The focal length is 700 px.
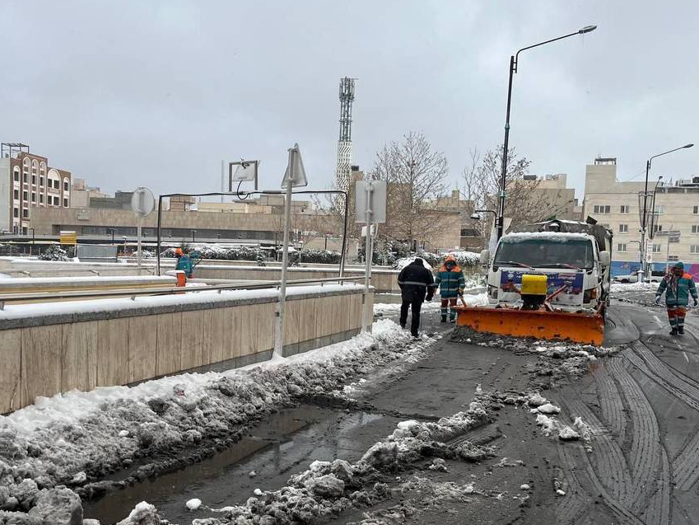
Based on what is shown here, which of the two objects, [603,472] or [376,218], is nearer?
[603,472]

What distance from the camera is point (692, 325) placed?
20.4 m

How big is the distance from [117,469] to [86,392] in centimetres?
134

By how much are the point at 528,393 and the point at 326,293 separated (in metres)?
4.29

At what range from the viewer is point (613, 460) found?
646 centimetres

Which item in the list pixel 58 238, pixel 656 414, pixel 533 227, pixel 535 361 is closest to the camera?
pixel 656 414

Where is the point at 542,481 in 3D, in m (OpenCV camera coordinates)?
(1.58, 1.80, 5.77)

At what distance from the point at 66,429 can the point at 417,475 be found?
2976 millimetres

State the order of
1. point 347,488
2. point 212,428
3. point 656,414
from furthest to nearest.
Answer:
point 656,414 → point 212,428 → point 347,488

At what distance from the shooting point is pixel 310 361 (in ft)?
33.9

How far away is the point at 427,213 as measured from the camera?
129ft

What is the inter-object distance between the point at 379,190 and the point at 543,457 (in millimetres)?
8091

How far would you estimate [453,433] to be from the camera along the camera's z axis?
7.14m

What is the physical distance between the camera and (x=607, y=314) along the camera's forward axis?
23.6 m

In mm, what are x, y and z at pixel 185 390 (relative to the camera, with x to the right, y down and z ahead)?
(-1764, 1374, 7455)

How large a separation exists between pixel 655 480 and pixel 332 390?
14.4 ft

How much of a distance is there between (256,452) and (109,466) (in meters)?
1.34

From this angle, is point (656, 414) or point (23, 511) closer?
point (23, 511)

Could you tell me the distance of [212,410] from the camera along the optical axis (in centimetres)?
723

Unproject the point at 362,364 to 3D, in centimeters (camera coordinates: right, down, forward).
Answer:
(21, 165, 1132)

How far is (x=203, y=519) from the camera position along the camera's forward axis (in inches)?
183

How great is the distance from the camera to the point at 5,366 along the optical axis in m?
5.91

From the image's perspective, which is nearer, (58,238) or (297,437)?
(297,437)
